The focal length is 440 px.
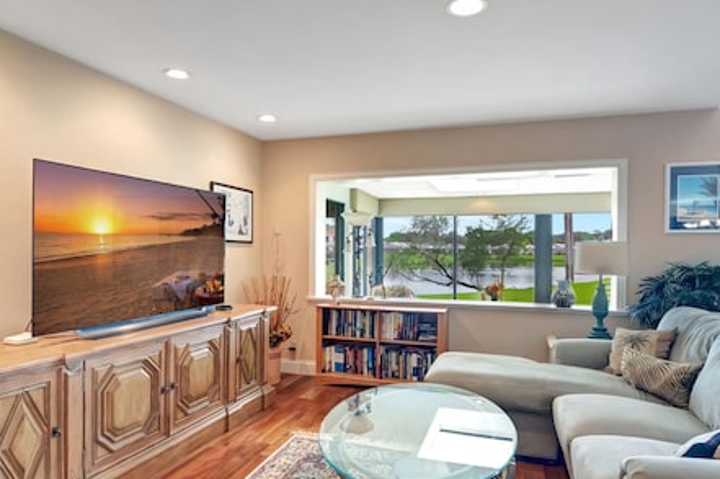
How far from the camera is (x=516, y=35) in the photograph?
2.32m

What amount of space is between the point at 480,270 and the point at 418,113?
298cm

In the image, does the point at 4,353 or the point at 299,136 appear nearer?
the point at 4,353

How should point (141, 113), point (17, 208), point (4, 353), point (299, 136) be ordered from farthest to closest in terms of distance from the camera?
point (299, 136) → point (141, 113) → point (17, 208) → point (4, 353)

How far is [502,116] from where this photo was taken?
3.75m

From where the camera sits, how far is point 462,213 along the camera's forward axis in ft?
21.5

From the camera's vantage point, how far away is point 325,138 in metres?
4.44

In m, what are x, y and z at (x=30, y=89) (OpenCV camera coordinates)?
(-1.78, -0.81, 2.41)

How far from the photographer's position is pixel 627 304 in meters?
3.61

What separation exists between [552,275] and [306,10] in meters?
4.88

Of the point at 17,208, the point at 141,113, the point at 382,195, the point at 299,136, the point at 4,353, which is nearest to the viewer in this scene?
the point at 4,353

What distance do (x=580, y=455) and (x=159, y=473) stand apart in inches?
87.6

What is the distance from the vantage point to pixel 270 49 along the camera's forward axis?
2.52 metres

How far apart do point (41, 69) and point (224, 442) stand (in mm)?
2486

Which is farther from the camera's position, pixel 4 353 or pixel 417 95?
pixel 417 95

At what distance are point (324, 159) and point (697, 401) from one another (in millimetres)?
3466

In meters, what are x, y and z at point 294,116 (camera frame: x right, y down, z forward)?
(-0.55, -1.03, 3.76)

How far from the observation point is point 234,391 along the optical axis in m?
3.14

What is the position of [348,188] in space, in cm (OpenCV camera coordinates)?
(-16, -71, 631)

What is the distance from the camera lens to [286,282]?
4506 millimetres

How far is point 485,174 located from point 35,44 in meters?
3.37

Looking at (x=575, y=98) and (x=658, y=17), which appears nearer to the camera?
(x=658, y=17)

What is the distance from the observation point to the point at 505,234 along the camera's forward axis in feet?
20.2
